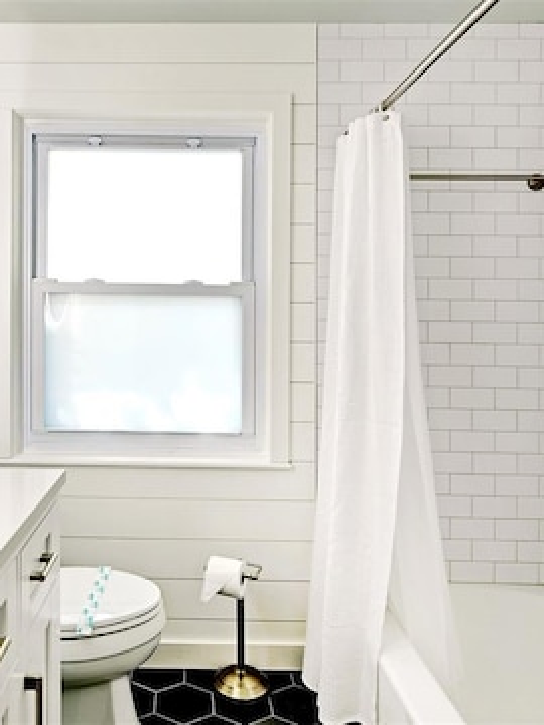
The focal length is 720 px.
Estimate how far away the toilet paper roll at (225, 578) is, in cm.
233.6
